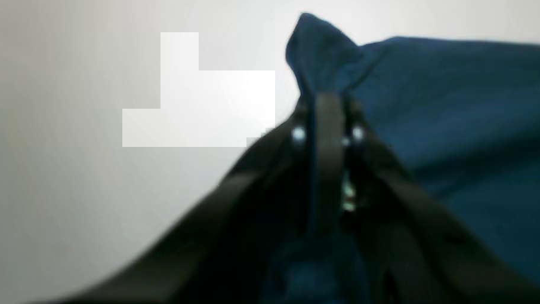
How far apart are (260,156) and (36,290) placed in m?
0.162

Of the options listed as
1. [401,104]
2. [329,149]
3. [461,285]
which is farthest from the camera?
[401,104]

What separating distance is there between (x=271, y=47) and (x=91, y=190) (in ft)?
0.400

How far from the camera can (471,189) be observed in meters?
0.149

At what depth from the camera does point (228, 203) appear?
0.235ft

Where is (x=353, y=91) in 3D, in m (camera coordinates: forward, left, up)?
(0.160, -0.043, 0.031)

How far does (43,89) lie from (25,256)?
0.090 meters

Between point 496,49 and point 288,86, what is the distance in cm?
11.4

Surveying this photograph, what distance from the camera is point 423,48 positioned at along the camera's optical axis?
15.9 cm

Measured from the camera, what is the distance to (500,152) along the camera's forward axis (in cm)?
14.4

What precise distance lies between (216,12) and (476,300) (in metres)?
0.187

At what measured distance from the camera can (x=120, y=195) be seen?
184mm

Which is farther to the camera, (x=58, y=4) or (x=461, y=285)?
(x=58, y=4)

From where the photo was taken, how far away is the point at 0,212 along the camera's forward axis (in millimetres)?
194

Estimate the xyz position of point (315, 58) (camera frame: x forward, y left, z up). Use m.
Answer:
(0.165, -0.024, 0.049)

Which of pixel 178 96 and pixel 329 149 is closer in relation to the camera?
pixel 329 149

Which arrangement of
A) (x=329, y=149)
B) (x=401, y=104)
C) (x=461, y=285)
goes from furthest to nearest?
1. (x=401, y=104)
2. (x=329, y=149)
3. (x=461, y=285)

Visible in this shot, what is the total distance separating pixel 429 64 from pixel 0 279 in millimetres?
247

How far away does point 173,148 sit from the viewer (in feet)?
0.599

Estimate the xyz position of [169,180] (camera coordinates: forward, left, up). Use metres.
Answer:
(0.181, 0.051, -0.014)

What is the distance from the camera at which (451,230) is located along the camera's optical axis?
61mm

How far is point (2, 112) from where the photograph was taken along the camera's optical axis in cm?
20.3

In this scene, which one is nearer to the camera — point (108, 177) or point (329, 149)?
point (329, 149)
